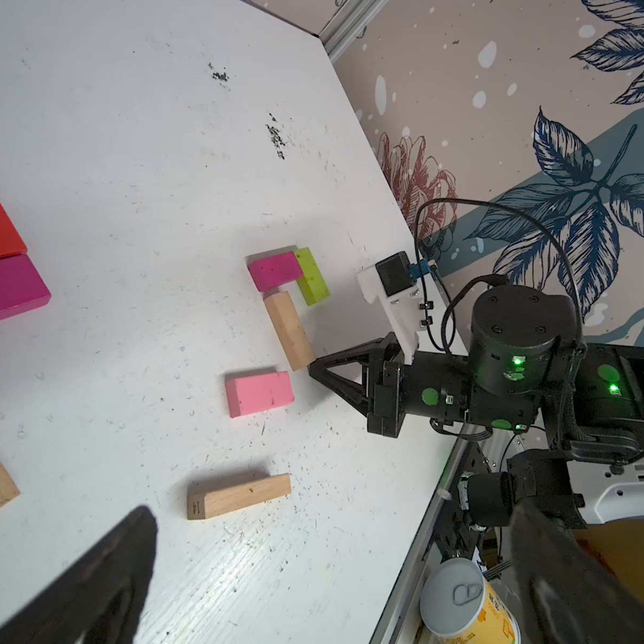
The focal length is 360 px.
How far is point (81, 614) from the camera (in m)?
0.07
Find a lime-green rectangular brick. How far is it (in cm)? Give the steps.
Pixel: (313, 285)
Endpoints: (296, 250), (319, 301)
Span in the image = √((319 - 296)² + (301 - 250)²) = 56 px
Actual span ≈ 6.0 cm
Distance = focal length · actual span / span in the image = 360 · 6.0 / 56 = 38.6 cm
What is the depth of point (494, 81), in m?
0.60
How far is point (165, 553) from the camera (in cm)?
23.7
